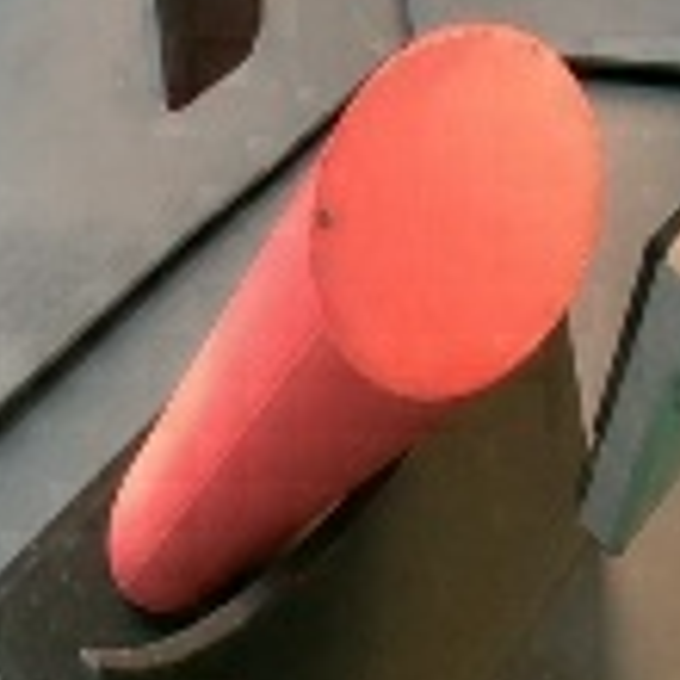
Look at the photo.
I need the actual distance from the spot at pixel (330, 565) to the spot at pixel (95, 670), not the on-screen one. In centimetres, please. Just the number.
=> 4.6
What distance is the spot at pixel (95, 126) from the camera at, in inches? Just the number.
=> 16.6
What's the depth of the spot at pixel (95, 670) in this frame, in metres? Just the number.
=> 0.149
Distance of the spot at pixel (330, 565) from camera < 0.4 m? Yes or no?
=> yes
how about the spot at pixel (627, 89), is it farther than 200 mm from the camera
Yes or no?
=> yes
